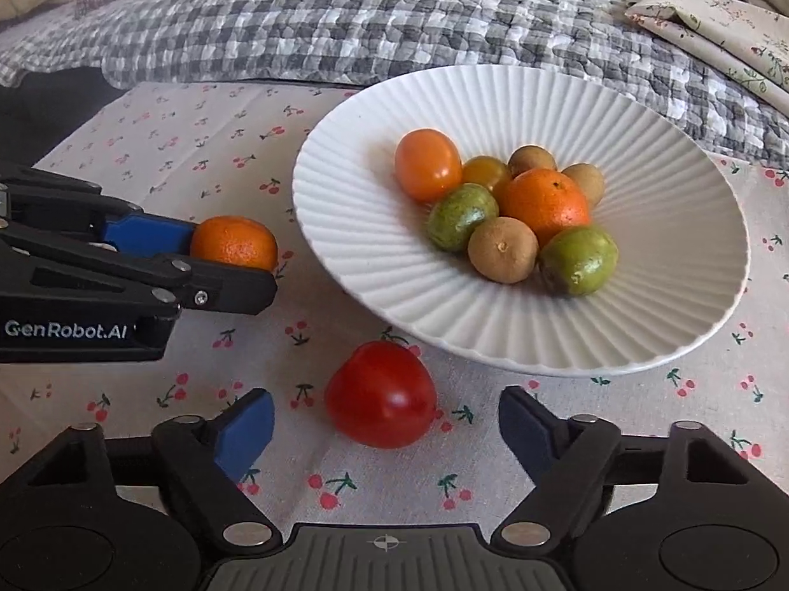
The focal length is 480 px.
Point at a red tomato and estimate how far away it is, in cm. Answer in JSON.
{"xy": [381, 397], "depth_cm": 14.8}
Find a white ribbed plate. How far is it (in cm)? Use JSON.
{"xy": [671, 213], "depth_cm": 20.4}
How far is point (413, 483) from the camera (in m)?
0.16
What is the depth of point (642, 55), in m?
0.28
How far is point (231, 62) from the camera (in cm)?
38.7
